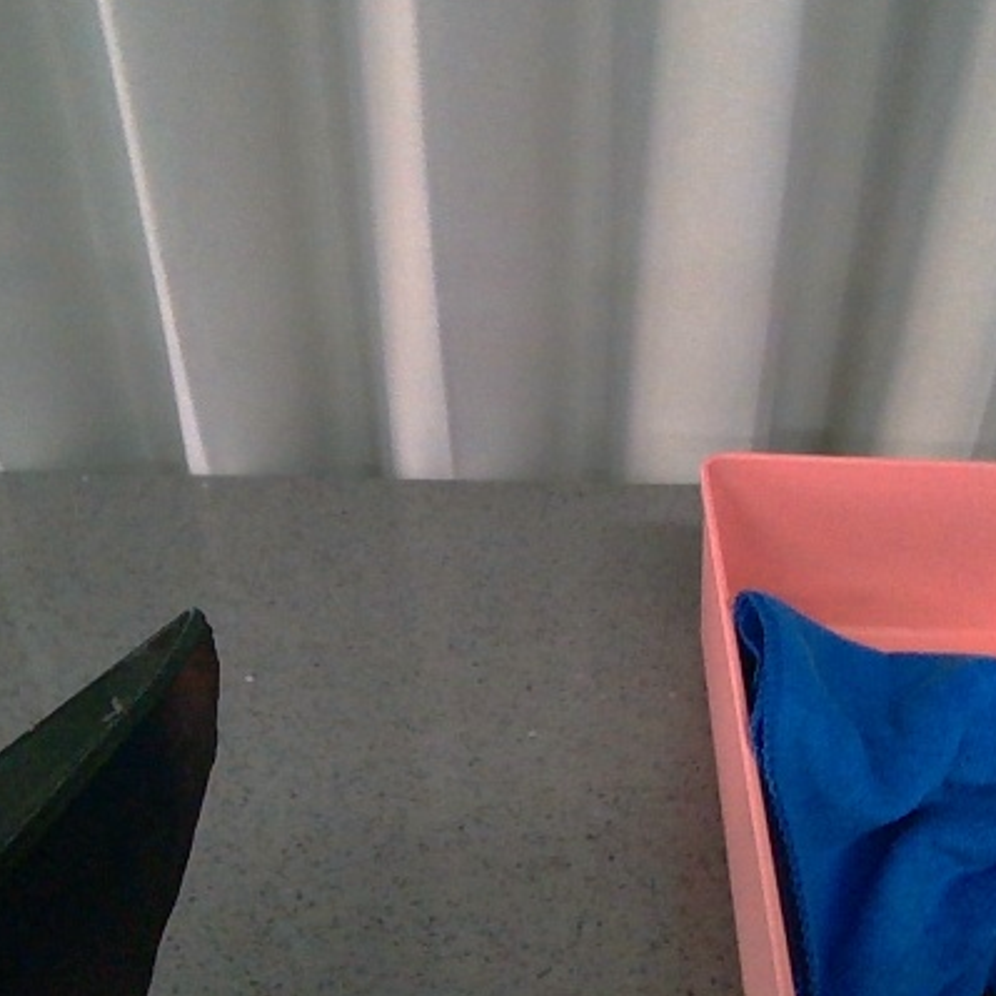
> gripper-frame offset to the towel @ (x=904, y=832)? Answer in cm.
right by 12.6 cm; down by 23.6 cm; forward by 15.7 cm
